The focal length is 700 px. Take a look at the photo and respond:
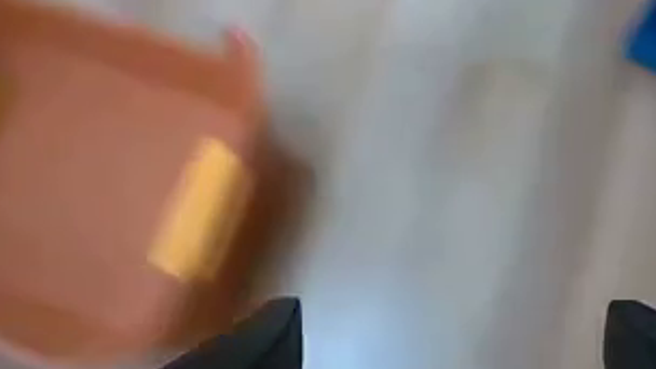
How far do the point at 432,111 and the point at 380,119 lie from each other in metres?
0.025

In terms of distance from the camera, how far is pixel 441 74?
1.127 ft

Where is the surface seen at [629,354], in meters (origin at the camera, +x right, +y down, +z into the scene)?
(0.042, 0.024, 0.093)

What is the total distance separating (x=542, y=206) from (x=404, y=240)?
0.065 meters

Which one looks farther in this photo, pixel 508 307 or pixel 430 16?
pixel 430 16

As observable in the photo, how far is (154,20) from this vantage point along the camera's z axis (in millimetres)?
383

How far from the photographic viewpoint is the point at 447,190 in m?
0.324

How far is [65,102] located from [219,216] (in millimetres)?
126

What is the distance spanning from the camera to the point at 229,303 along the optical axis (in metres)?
0.324

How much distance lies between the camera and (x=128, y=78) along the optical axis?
35.9cm

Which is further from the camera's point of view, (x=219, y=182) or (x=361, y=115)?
(x=361, y=115)

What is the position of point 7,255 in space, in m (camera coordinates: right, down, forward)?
(-0.153, 0.035, 0.350)

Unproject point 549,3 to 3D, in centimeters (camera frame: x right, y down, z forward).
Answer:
(11.1, -9.1, 34.5)

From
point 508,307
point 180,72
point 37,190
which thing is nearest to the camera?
point 508,307

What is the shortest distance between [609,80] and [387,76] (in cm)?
10.8

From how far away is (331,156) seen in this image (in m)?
0.340

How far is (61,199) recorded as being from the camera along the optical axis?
0.355 m

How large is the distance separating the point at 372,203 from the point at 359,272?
0.109 feet

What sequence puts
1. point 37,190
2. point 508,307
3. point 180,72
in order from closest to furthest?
1. point 508,307
2. point 180,72
3. point 37,190

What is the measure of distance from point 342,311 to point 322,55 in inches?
5.14

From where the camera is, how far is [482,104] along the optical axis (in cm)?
33.5

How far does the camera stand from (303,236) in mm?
330
